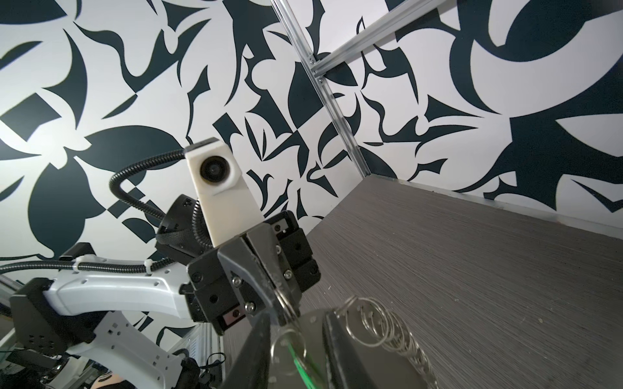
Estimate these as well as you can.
* **farther object (pixel 125,303 | pixel 427,131):** Pixel 427,131.
* **farther object (pixel 218,81 | pixel 516,356):** Pixel 218,81.
* **farther object (pixel 320,326 | pixel 154,154):** Pixel 154,154.
* **estimated 3D distance, pixel 154,154 to pixel 516,356:** 0.849 m.
* **depth of pixel 63,64:** 0.520 m.
* **line length pixel 320,326 to pixel 427,131:** 0.577 m.
